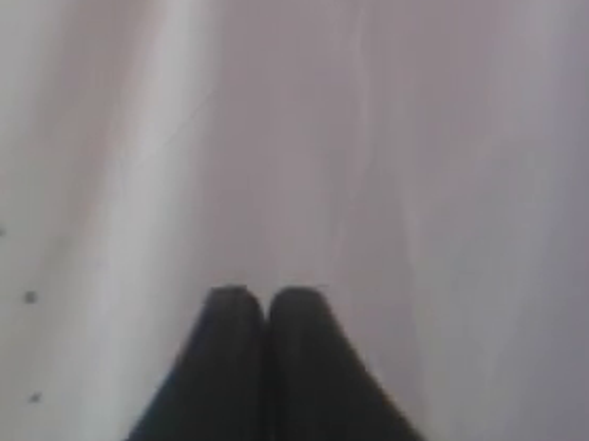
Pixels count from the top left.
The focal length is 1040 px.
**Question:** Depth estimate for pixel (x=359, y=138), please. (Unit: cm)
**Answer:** Maybe 84.3 centimetres.

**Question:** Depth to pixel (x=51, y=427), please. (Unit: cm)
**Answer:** It's about 89.6 centimetres away.

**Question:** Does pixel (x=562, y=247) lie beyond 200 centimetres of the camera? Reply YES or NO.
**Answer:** NO

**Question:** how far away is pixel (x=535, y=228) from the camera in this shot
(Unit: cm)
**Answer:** Approximately 81.6 centimetres.

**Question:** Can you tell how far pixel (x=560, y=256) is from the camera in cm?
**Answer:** Depth: 81.2 centimetres.

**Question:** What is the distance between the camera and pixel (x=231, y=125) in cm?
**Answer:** Maybe 86.0 centimetres.

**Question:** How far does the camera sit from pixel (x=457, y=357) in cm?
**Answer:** 82.5 centimetres or so.

